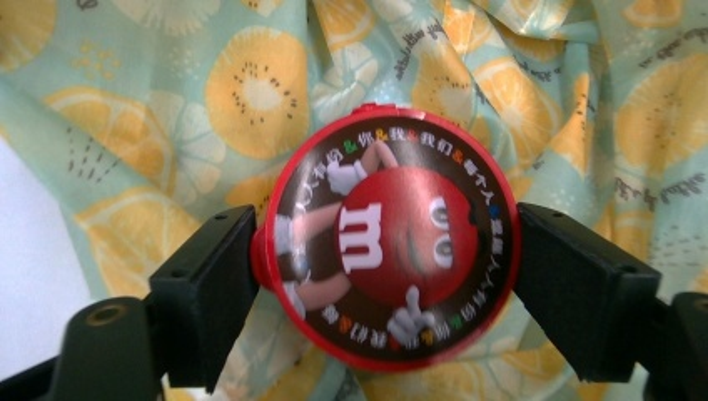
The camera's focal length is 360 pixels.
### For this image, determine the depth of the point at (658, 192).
It's about 0.130 m away.

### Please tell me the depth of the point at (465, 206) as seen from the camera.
Maybe 0.085 m.

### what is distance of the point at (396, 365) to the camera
Looks like 0.080 m.

